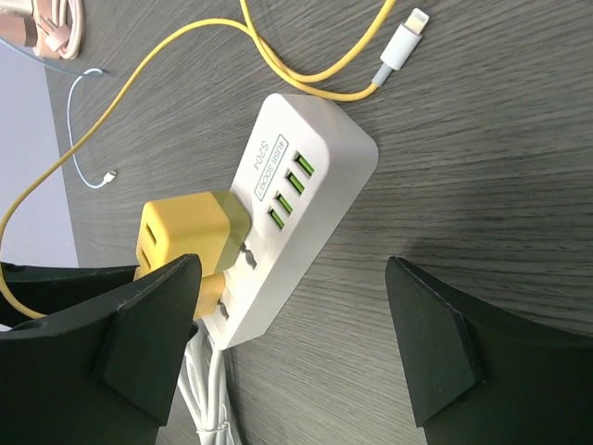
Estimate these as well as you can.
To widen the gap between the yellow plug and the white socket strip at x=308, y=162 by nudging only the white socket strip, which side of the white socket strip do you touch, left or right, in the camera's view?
left
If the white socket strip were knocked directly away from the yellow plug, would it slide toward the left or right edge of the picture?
right
